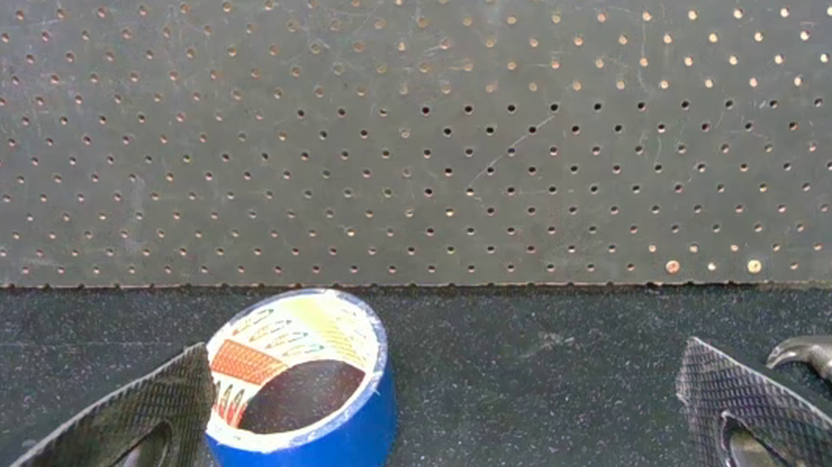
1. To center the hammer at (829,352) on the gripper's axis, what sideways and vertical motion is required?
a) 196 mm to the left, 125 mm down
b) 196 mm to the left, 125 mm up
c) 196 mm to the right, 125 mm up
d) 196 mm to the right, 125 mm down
d
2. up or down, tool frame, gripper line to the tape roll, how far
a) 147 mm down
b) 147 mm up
a
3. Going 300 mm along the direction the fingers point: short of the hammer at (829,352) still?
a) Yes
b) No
b
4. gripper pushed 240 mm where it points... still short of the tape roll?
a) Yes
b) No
b
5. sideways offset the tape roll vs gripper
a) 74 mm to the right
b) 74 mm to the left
b
